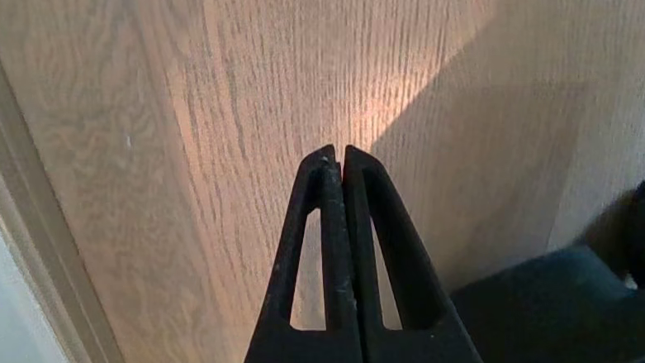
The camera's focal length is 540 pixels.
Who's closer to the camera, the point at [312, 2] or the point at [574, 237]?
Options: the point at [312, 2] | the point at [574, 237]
the point at [312, 2]
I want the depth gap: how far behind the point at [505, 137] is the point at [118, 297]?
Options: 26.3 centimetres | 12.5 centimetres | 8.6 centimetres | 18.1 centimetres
8.6 centimetres
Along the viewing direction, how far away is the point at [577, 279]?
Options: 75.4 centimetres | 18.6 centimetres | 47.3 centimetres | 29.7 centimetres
47.3 centimetres
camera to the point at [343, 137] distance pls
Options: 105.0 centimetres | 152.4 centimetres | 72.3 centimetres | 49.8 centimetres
49.8 centimetres
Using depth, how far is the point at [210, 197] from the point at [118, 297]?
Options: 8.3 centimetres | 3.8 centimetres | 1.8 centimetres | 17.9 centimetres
17.9 centimetres
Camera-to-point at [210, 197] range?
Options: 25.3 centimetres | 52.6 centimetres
52.6 centimetres
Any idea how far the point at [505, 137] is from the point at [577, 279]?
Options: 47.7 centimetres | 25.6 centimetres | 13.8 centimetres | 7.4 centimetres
13.8 centimetres
